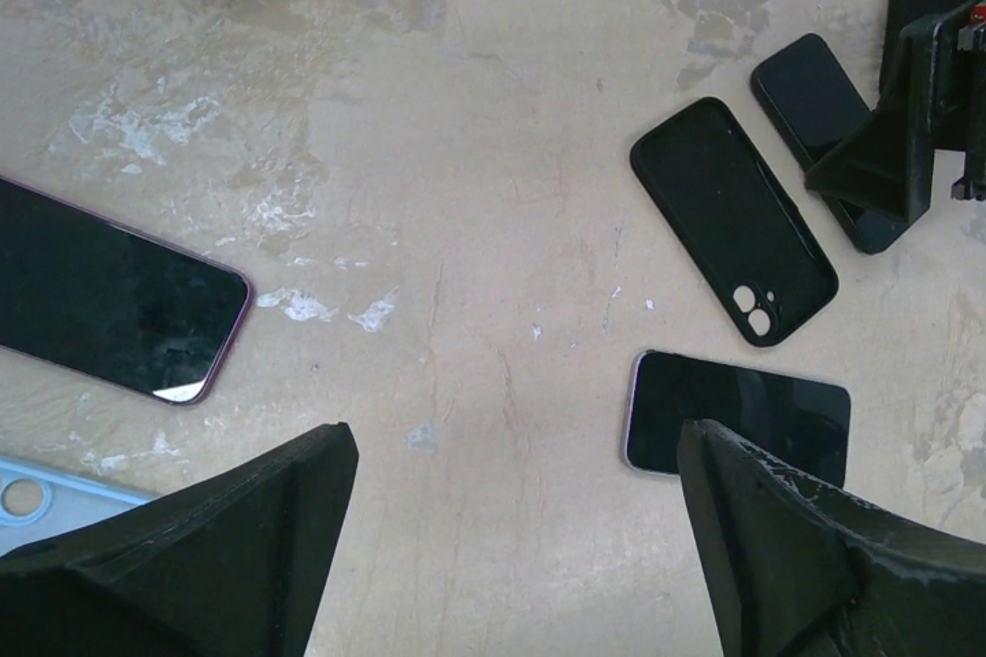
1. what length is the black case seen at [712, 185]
Around 0.15 metres long.
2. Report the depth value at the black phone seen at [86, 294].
The black phone seen at [86, 294] sits about 0.27 metres away.
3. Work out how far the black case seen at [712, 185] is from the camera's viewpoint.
The black case seen at [712, 185] sits about 0.36 metres away.
